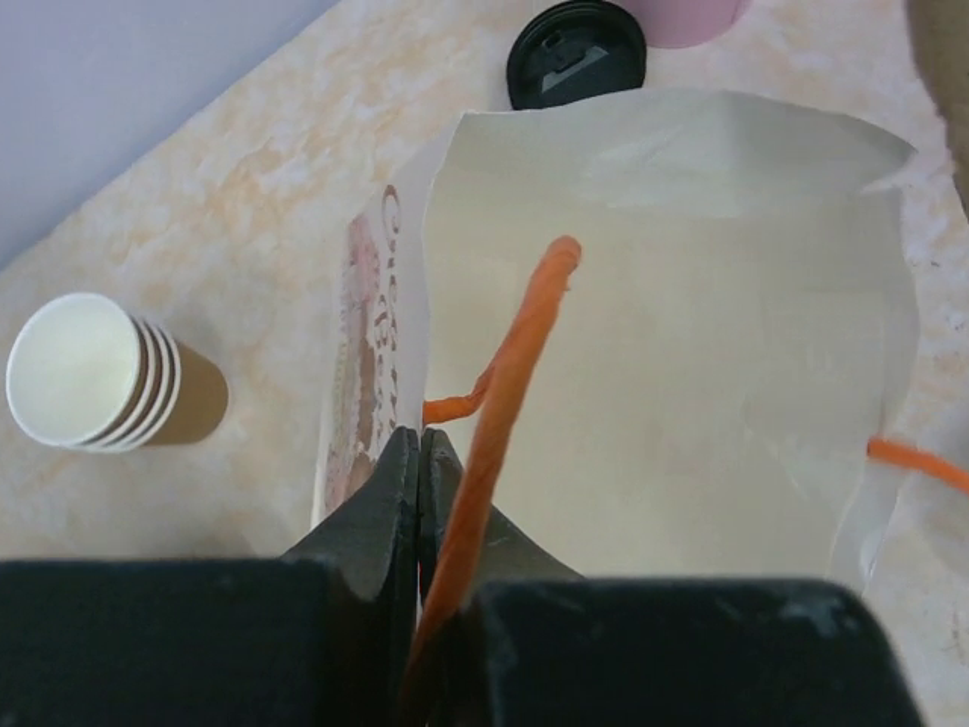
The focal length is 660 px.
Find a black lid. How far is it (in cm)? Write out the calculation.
Position in the image: (577, 56)
Edges: (507, 66), (642, 34)
Apparent size = √((642 - 507)² + (66 - 34)²) = 139 px
Real size ≈ 9.1 cm
Depth = focal length × real size / apparent size = 660 × 9.1 / 139 = 43.2 cm
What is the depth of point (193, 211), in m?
0.531
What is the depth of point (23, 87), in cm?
46.1
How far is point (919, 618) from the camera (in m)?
0.359
